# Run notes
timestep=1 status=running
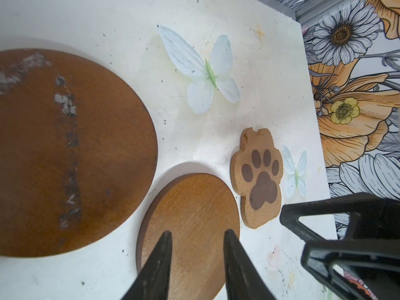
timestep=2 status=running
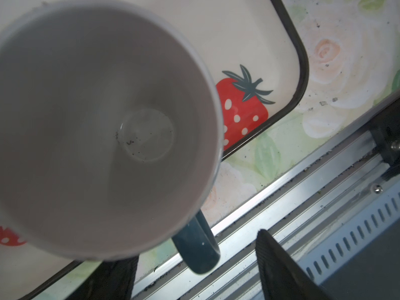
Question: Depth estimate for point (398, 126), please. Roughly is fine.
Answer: 193 millimetres.

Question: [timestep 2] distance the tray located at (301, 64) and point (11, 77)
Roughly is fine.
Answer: 202 millimetres.

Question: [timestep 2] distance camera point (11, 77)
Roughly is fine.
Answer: 57 millimetres.

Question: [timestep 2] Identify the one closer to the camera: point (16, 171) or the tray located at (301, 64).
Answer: Point (16, 171).

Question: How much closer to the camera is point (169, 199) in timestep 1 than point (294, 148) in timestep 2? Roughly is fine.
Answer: 47 millimetres.

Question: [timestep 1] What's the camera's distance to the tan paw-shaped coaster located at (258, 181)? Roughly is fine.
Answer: 226 millimetres.

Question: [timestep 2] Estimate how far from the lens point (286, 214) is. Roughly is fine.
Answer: 192 millimetres.

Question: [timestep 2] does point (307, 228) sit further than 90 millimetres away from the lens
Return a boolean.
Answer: True

